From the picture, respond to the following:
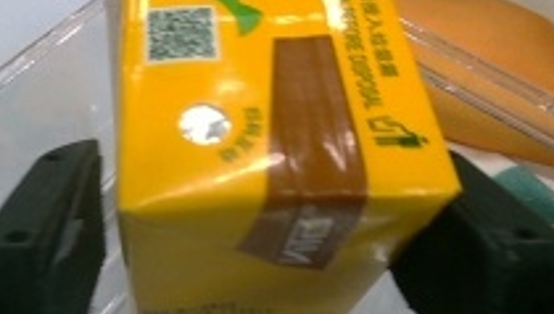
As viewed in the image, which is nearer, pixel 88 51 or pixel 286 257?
pixel 286 257

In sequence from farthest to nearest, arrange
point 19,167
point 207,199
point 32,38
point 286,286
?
point 32,38 → point 19,167 → point 286,286 → point 207,199

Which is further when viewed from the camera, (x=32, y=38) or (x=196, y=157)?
(x=32, y=38)

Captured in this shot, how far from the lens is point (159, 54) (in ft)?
0.247

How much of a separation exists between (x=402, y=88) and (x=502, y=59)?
0.123 meters

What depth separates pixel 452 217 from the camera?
0.082 metres

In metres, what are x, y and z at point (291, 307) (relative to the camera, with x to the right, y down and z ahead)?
(0.002, 0.025, 0.098)

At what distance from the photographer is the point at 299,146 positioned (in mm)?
72

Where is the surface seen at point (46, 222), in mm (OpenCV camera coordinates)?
(-30, 9, 72)

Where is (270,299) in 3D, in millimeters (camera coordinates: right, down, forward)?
(-1, 23, 94)

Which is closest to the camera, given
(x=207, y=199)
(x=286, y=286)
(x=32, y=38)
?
(x=207, y=199)

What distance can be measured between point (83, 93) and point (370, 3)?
0.152 metres

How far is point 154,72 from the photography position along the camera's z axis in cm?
7.4

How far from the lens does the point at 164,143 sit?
0.069 m

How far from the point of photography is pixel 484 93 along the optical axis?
0.179 meters

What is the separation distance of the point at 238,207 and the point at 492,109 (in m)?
0.128

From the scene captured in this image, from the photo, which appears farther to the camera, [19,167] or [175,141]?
[19,167]

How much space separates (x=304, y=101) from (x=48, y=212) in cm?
3.7

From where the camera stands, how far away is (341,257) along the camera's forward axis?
0.084 m

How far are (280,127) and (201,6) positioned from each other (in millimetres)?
22

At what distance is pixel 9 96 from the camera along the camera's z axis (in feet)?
0.664

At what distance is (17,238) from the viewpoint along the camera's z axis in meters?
0.069

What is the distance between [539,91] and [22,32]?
187 millimetres
